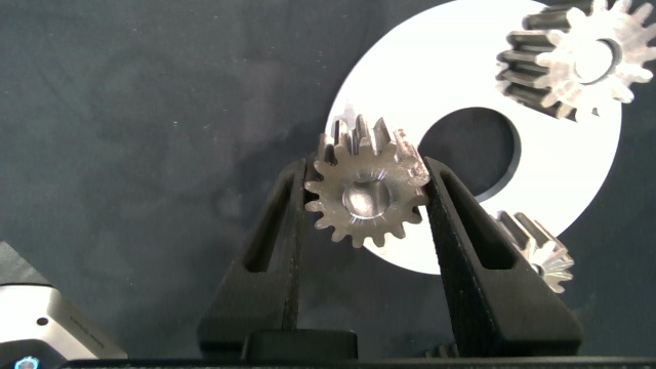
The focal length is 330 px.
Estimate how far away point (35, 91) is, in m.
0.157
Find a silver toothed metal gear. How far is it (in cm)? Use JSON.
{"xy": [370, 167], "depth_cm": 10.3}
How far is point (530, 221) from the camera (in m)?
0.159
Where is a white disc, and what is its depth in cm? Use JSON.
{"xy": [422, 77], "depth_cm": 14.3}
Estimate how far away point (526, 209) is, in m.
0.170
